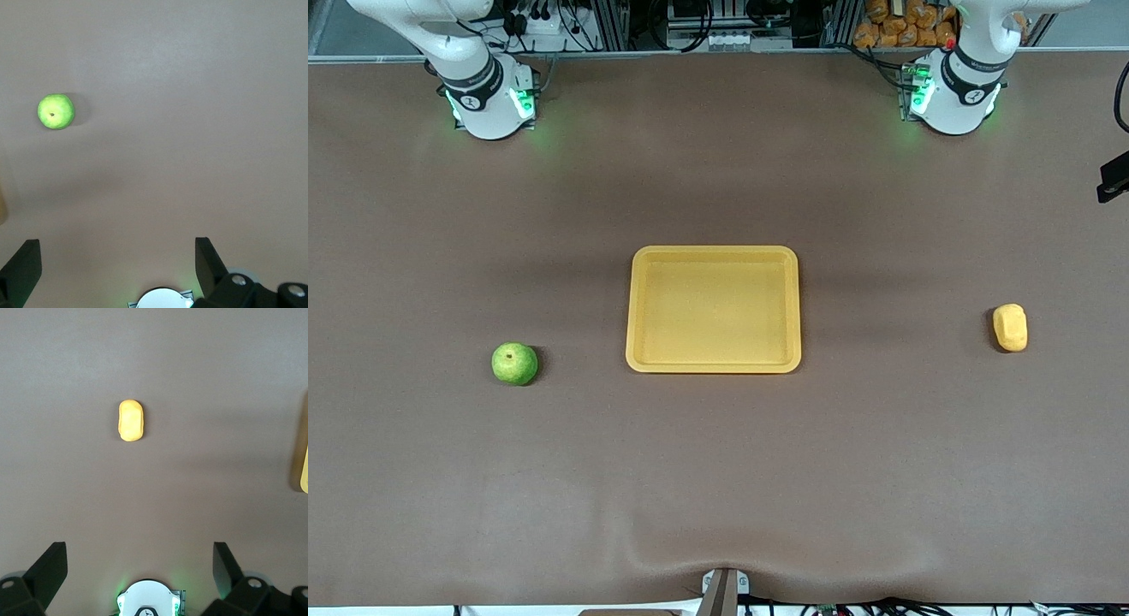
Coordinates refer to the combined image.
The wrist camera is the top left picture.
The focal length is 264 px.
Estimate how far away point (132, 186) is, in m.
0.670
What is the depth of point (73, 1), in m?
0.574
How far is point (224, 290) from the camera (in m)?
0.099
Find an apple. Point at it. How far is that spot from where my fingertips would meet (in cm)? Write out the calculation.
Where the fingertips would meet: at (118, 243), depth ≈ 16.4 cm
Apple: at (56, 111), depth ≈ 55.5 cm
Forward = object depth - fingertip depth = 55.5 - 16.4 = 39.1 cm
Right of the fingertips ≈ -15.7 cm
Down from the fingertips ≈ -13.6 cm
Distance = √(forward² + right² + down²) = √(39.1² + (-15.7)² + (-13.6)²) = 44.3 cm
